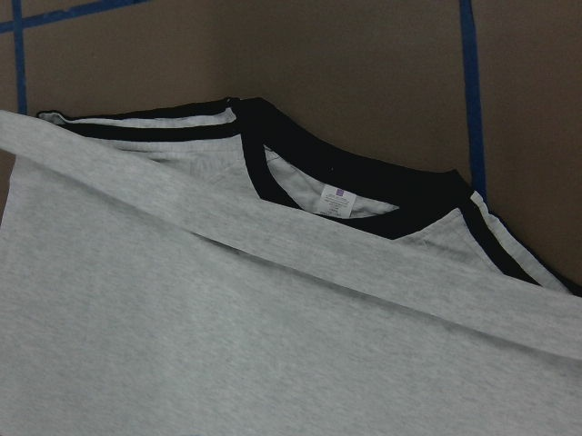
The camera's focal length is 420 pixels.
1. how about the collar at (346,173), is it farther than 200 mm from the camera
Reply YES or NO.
YES
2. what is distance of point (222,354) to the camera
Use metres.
0.34 m
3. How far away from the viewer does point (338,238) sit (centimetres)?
31 cm
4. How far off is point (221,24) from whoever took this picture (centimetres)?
34 cm
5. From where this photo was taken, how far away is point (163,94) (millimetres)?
353 mm
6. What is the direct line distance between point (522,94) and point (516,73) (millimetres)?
16 mm
